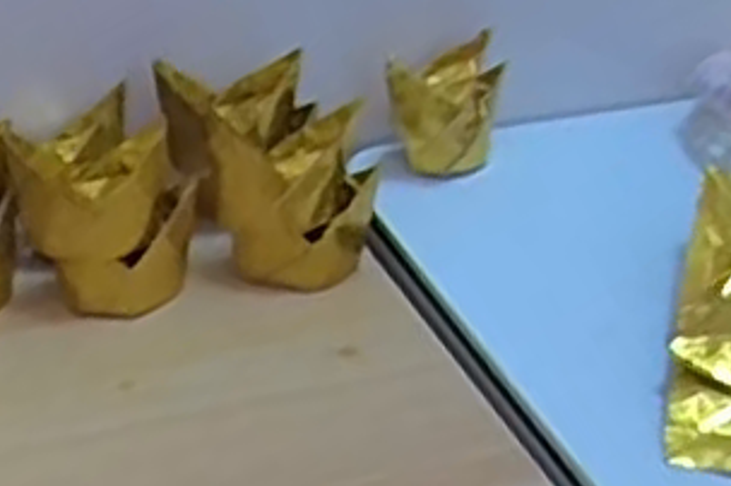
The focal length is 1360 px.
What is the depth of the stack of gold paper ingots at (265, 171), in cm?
52.6
